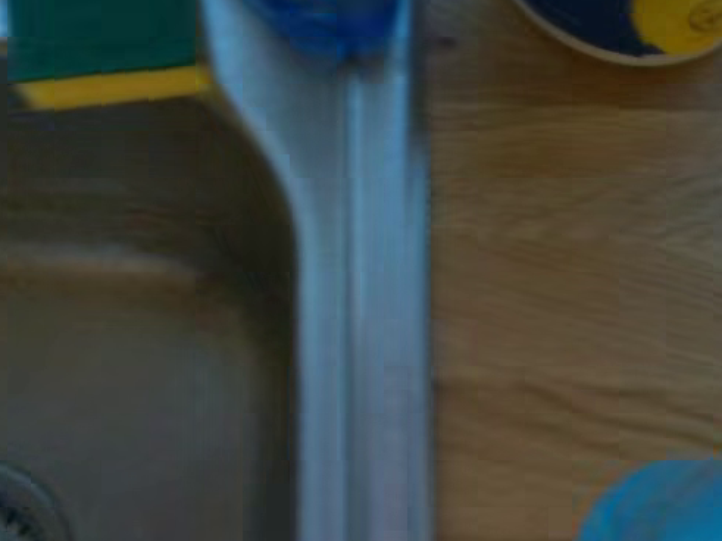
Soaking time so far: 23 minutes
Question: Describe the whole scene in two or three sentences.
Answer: A metal sink with a drain at the lower left sits beside a wood-grain countertop. A green and yellow sponge-like item and a blue object are at the top by the sink, while a navy and yellow round object and a light blue item are on the right. The picture is dim and blurry.

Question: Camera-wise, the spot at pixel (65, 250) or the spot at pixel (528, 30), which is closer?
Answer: That's the spot at pixel (528, 30).

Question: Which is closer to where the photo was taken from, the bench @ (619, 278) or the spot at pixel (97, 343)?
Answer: The bench @ (619, 278).

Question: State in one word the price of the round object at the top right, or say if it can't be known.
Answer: Unknown

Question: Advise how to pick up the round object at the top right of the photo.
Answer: Grip it gently by its edge and keep it level in case it is fragile or holds something.

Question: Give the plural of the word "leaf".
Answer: It's "leaves".

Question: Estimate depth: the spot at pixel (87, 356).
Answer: Somewhere near 451 mm.

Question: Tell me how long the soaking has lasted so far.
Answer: The soaking has lasted 23 minutes so far.

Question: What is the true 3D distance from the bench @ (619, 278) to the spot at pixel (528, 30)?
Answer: Around 95 mm, point to point.

